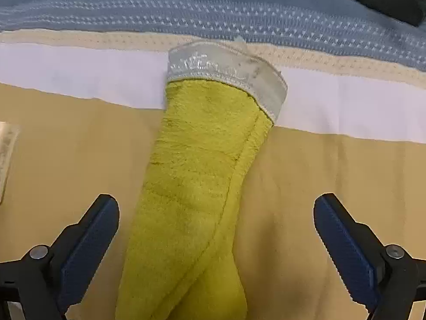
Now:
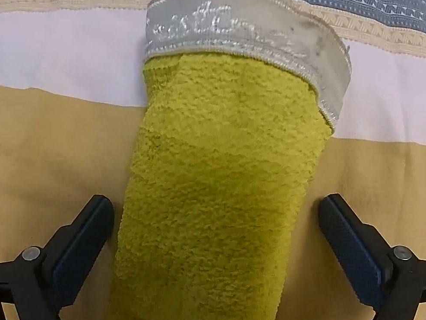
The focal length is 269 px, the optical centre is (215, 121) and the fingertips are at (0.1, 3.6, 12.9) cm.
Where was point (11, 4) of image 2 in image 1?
[71, 40]
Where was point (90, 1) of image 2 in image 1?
[132, 44]
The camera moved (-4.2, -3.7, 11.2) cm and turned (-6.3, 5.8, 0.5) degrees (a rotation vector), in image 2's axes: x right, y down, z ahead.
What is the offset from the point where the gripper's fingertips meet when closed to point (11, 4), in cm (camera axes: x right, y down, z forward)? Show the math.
Match in image 1: (71, 40)
Lens distortion: too large to triangulate
Depth by eye ≈ 13.5 cm
Right of the camera ≈ -14.5 cm
Down from the camera ≈ -8.3 cm
Offset = (right, down, depth) - fingertips = (-14.5, -8.3, 13.5) - (0.1, 3.6, 12.9) = (-14.6, -11.9, 0.6) cm
Between the fingers? no
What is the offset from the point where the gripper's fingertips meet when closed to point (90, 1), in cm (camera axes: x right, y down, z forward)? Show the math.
Match in image 1: (132, 44)
Lens distortion: too large to triangulate
Depth by eye ≈ 13.5 cm
Right of the camera ≈ -7.4 cm
Down from the camera ≈ -7.1 cm
Offset = (right, down, depth) - fingertips = (-7.4, -7.1, 13.5) - (0.1, 3.6, 12.9) = (-7.5, -10.7, 0.6) cm
Between the fingers? no
